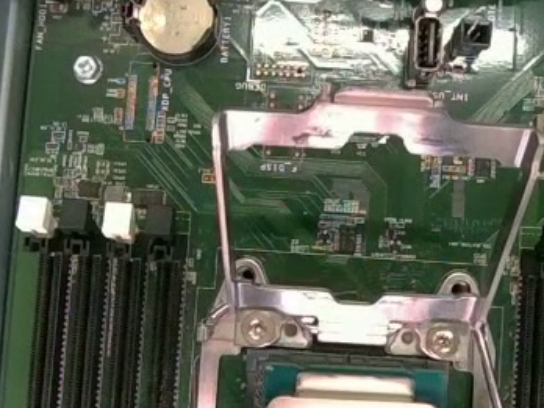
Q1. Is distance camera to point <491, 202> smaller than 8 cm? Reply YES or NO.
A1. NO

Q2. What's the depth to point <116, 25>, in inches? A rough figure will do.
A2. 7 in

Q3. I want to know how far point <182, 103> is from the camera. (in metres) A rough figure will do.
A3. 0.17 m

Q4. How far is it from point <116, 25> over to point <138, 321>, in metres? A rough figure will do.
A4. 0.08 m

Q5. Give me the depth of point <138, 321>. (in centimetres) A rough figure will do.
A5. 16 cm

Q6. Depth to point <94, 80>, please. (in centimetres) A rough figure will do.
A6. 17 cm

